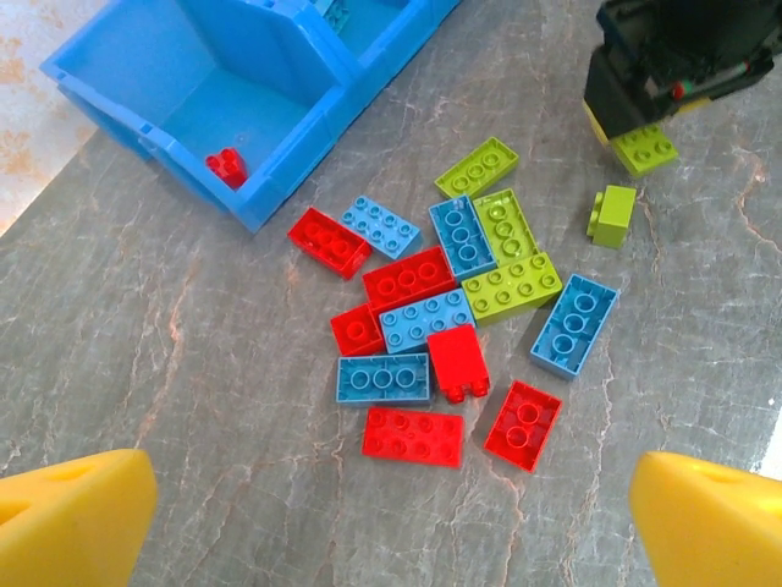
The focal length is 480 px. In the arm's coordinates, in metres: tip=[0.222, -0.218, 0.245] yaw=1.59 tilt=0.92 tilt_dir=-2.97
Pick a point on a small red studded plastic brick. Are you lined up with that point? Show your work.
Small red studded plastic brick: at (400, 434)
Spot straight below the gripper: (472, 508)
Error right in the image ≈ -0.042 m
Error up in the image ≈ 0.045 m
Image right, in the arm's axes = (cos(yaw), sin(yaw)) = (cos(1.59), sin(1.59)) = (-0.019, 1.000)
Image up, in the arm's axes = (-sin(yaw), cos(yaw)) = (-1.000, -0.019)
Move = error right × image right + error up × image up = -0.042 × (-0.019, 1.000) + 0.045 × (-1.000, -0.019) = (-0.044, -0.043) m
Goal = tip + move = (0.222, -0.218) + (-0.044, -0.043) = (0.178, -0.261) m
Distance to move = √((-0.044)² + (-0.043)²) = 0.062 m
Lined up (within 0.02 m)? 0.062 ≥ 0.02, so no
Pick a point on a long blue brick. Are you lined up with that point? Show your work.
Long blue brick: at (379, 379)
Spot straight below the gripper: (472, 508)
Error right in the image ≈ -0.056 m
Error up in the image ≈ 0.083 m
Image right, in the arm's axes = (cos(yaw), sin(yaw)) = (cos(1.59), sin(1.59)) = (-0.019, 1.000)
Image up, in the arm's axes = (-sin(yaw), cos(yaw)) = (-1.000, -0.019)
Move = error right × image right + error up × image up = -0.056 × (-0.019, 1.000) + 0.083 × (-1.000, -0.019) = (-0.082, -0.058) m
Goal = tip + move = (0.222, -0.218) + (-0.082, -0.058) = (0.140, -0.276) m
Distance to move = √((-0.082)² + (-0.058)²) = 0.100 m
Lined up (within 0.02 m)? 0.100 ≥ 0.02, so no
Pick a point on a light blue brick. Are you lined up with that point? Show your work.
Light blue brick: at (563, 345)
Spot straight below the gripper: (472, 508)
Error right in the image ≈ 0.069 m
Error up in the image ≈ 0.098 m
Image right, in the arm's axes = (cos(yaw), sin(yaw)) = (cos(1.59), sin(1.59)) = (-0.019, 1.000)
Image up, in the arm's axes = (-sin(yaw), cos(yaw)) = (-1.000, -0.019)
Move = error right × image right + error up × image up = 0.069 × (-0.019, 1.000) + 0.098 × (-1.000, -0.019) = (-0.099, 0.067) m
Goal = tip + move = (0.222, -0.218) + (-0.099, 0.067) = (0.123, -0.151) m
Distance to move = √((-0.099)² + 0.067²) = 0.120 m
Lined up (within 0.02 m)? 0.120 ≥ 0.02, so no
